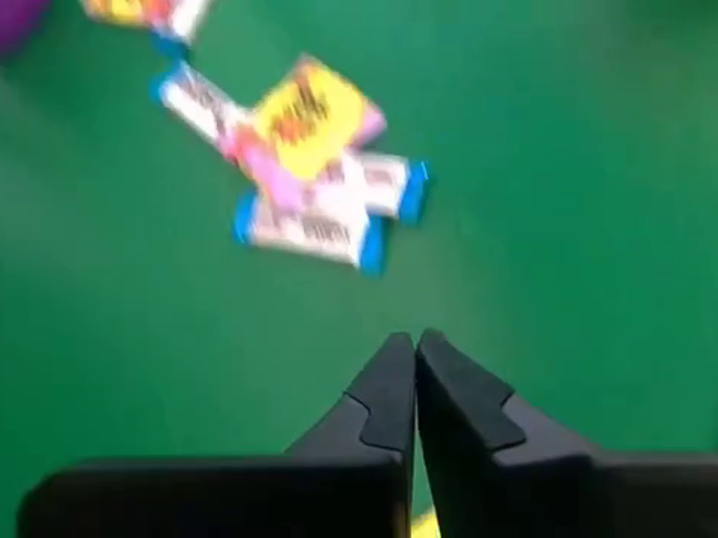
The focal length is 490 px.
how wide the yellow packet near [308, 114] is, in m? 0.061 metres
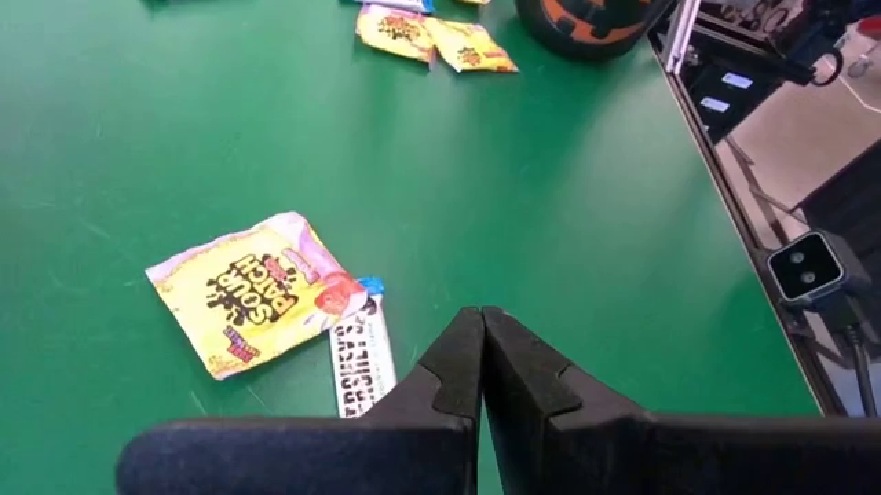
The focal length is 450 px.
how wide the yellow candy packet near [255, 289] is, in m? 0.076 metres
